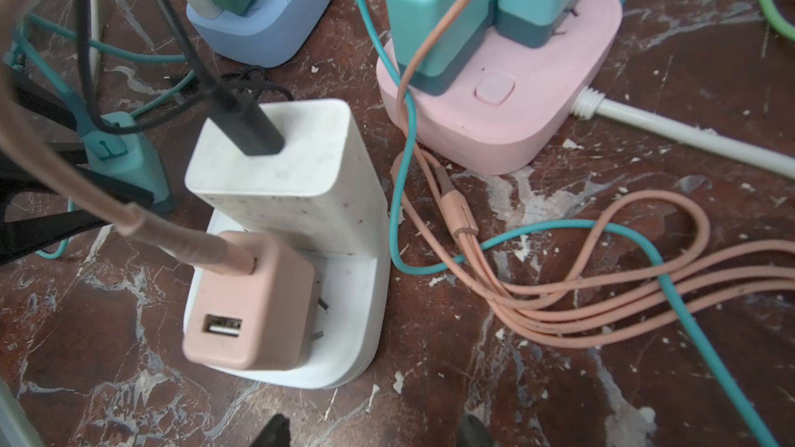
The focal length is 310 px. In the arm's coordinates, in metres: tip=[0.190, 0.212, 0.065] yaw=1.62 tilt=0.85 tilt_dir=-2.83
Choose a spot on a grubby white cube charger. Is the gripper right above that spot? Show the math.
Grubby white cube charger: at (305, 195)
Going straight down, the gripper lands at: (400, 407)
Gap right in the picture: about -0.008 m
Gap up in the picture: about 0.058 m
Picture right, in the arm's axes = (cos(yaw), sin(yaw)) = (cos(1.62), sin(1.62)) = (-0.049, 0.999)
Picture up, in the arm's axes = (-sin(yaw), cos(yaw)) = (-0.999, -0.049)
Move = gap right * picture right + gap up * picture up = -0.008 * (-0.049, 0.999) + 0.058 * (-0.999, -0.049) = (-0.058, -0.011) m
Target = tip + move = (0.190, 0.212) + (-0.058, -0.011) = (0.132, 0.201) m
Length of the move = sqrt((-0.058)^2 + (-0.011)^2) = 0.059 m
Lined up (within 0.02 m)? 0.059 >= 0.02, so no
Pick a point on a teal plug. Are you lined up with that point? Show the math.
Teal plug: at (538, 1)
Going straight down, the gripper lands at: (400, 407)
Gap right in the picture: about 0.073 m
Gap up in the picture: about 0.148 m
Picture right, in the arm's axes = (cos(yaw), sin(yaw)) = (cos(1.62), sin(1.62)) = (-0.049, 0.999)
Picture up, in the arm's axes = (-sin(yaw), cos(yaw)) = (-0.999, -0.049)
Move = gap right * picture right + gap up * picture up = 0.073 * (-0.049, 0.999) + 0.148 * (-0.999, -0.049) = (-0.151, 0.066) m
Target = tip + move = (0.190, 0.212) + (-0.151, 0.066) = (0.039, 0.278) m
Length of the move = sqrt((-0.151)^2 + 0.066^2) = 0.165 m
Lined up (within 0.02 m)? 0.165 >= 0.02, so no
